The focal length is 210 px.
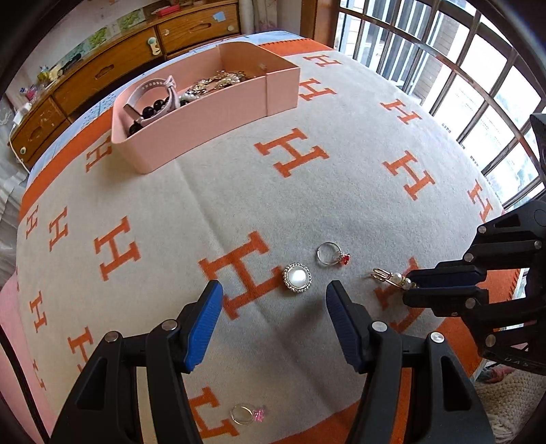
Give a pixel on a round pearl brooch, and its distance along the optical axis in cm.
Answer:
(297, 277), 12.9 cm

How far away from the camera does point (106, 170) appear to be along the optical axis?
17.1 centimetres

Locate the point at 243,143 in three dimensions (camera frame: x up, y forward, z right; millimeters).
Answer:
(78, 173, -25)

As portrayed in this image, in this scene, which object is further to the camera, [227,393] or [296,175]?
[296,175]

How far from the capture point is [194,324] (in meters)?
0.077

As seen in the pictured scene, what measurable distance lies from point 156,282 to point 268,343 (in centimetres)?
8.8

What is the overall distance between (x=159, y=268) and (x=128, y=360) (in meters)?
0.085

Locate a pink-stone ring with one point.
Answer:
(246, 414)

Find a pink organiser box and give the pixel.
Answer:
[205, 116]

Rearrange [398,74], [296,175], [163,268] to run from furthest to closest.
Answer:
[398,74] → [296,175] → [163,268]

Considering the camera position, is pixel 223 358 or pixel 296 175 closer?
pixel 223 358

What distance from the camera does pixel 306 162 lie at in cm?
16.4

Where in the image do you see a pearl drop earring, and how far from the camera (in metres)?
[391, 277], 0.124 metres

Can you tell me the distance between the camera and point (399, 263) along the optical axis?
133 mm

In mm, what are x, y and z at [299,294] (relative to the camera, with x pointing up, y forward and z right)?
(-39, 129, 18)

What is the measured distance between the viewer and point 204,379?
10.8 centimetres

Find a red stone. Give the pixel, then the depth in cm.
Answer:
[330,254], 13.7 cm

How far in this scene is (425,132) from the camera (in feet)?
0.610

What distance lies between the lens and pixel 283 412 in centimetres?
10.0

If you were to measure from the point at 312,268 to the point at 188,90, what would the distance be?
243 millimetres

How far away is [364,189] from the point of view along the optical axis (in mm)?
155

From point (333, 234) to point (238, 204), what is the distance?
0.072m
